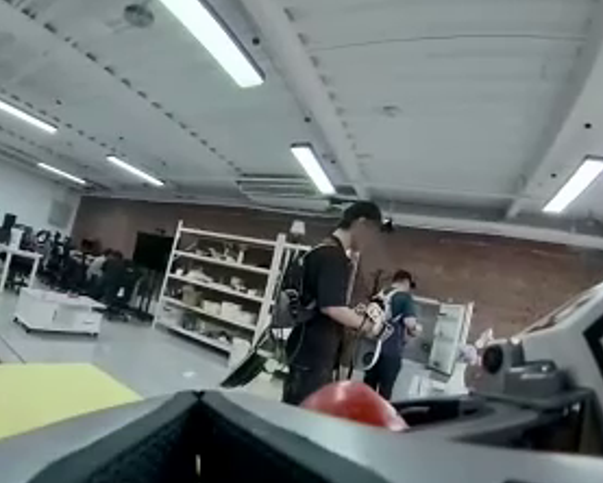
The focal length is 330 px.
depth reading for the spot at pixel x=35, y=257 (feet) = 12.2
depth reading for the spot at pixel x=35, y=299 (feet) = 8.9
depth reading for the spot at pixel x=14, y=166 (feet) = 11.9
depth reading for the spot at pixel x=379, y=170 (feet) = 14.4
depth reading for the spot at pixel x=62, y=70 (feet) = 8.5
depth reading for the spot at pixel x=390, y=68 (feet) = 8.1
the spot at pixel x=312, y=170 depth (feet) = 12.1
